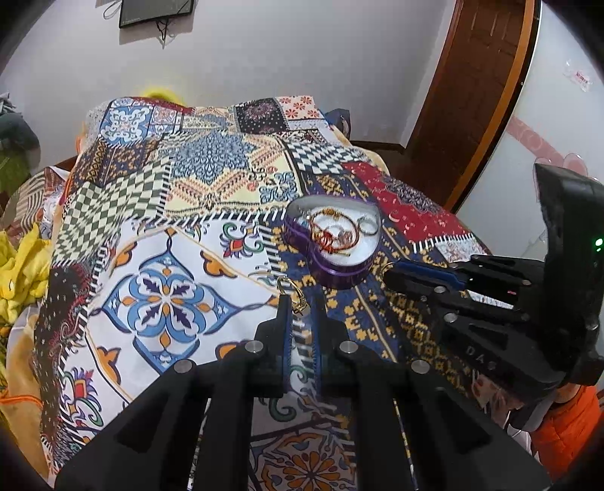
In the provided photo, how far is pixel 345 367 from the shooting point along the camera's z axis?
0.071 meters

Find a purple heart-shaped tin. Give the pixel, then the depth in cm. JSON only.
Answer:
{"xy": [332, 242], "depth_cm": 21.1}

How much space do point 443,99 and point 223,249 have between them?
6.860ft

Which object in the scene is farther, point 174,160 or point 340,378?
point 174,160

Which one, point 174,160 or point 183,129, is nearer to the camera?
point 174,160

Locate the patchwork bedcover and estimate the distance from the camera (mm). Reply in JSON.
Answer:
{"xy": [181, 234], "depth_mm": 210}

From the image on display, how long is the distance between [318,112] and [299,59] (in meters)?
0.811

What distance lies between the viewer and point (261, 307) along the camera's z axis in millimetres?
182

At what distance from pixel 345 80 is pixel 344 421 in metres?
1.755

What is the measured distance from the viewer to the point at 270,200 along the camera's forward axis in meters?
0.268

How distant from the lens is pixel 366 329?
17.9 centimetres

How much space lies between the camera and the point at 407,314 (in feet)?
0.628

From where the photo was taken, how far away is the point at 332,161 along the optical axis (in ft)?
1.235

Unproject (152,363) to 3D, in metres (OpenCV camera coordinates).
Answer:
(-0.091, 0.073, 0.105)

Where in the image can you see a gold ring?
(293, 293)

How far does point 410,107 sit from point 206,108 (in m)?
1.872

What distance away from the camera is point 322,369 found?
0.071m

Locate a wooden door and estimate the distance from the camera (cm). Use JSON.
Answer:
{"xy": [476, 98], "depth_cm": 111.9}

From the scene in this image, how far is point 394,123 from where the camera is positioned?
179.3cm

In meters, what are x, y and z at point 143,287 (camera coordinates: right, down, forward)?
(-0.118, 0.033, 0.140)

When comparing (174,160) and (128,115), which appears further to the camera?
(128,115)
